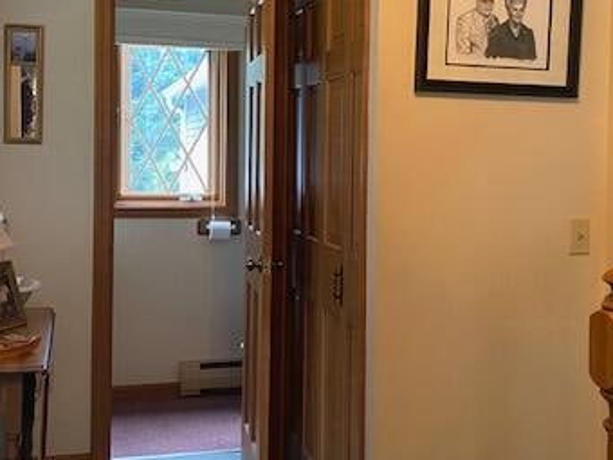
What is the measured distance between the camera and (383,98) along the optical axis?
247 centimetres

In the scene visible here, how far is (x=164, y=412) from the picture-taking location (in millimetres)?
4809

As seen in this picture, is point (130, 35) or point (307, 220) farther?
point (130, 35)

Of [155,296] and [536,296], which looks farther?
[155,296]

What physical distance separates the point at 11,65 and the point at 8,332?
1.30 meters

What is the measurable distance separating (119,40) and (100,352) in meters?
2.04

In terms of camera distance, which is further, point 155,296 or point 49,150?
point 155,296

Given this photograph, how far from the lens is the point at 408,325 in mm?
2540

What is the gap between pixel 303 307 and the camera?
354 cm

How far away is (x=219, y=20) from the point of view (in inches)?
200

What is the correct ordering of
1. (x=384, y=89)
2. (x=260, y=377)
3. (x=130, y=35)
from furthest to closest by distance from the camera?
(x=130, y=35) → (x=260, y=377) → (x=384, y=89)

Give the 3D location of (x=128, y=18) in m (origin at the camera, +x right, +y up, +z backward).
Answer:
(-1.01, 1.21, -4.97)

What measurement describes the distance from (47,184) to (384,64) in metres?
1.79

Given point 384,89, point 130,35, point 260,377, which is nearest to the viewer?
point 384,89

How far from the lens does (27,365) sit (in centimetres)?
251

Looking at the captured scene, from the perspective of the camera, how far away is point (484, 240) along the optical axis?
258 centimetres

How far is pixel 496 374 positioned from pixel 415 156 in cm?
71

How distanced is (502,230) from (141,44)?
307 centimetres

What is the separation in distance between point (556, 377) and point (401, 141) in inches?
34.7

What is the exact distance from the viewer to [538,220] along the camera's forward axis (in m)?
2.62

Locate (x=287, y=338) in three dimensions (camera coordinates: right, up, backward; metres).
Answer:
(-0.08, -0.45, -3.70)

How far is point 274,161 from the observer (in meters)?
3.55

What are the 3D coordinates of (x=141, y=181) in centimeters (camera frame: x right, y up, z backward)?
(-99, 30, -528)
